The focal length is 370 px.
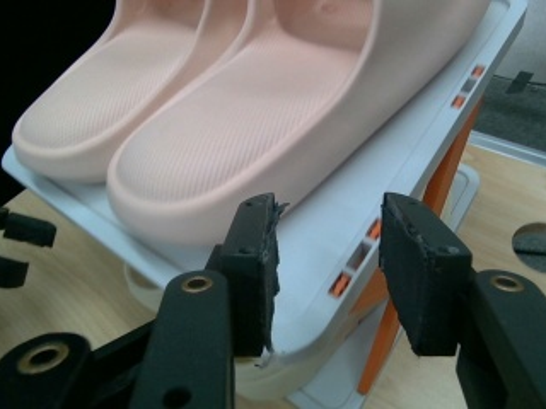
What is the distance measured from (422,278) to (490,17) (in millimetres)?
209

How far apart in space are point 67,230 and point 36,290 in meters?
0.074

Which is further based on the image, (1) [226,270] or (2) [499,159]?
(2) [499,159]

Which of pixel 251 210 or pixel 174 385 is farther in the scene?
pixel 251 210

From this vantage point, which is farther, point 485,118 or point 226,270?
point 485,118

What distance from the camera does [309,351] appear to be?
0.130 metres

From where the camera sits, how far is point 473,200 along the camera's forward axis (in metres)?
0.330

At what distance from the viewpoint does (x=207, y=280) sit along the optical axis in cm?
7.2

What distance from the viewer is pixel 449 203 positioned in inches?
12.67

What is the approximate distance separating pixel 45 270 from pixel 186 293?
0.419 m

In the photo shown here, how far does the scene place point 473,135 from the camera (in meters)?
1.230

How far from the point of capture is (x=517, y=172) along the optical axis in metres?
0.337

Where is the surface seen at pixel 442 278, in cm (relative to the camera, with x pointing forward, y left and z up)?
(6.9, -3.3, -1.4)

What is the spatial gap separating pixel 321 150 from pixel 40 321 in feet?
1.159

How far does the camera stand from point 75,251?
0.421m

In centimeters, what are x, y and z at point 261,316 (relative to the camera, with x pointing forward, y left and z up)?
(7.5, 0.2, -2.2)

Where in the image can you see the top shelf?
(340,230)

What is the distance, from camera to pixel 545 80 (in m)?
1.315
